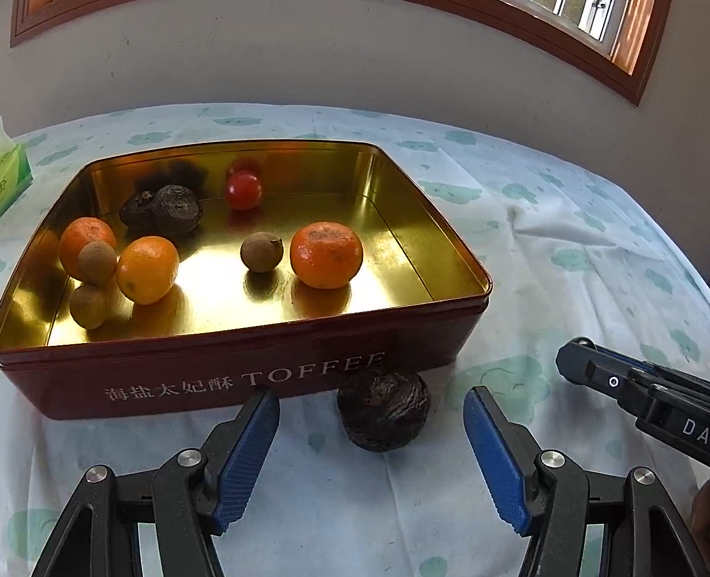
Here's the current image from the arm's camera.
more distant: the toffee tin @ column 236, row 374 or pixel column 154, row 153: pixel column 154, row 153
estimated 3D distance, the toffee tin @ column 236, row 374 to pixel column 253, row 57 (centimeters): 61.6
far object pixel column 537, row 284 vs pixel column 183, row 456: pixel column 537, row 284
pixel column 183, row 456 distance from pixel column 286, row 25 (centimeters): 65.8
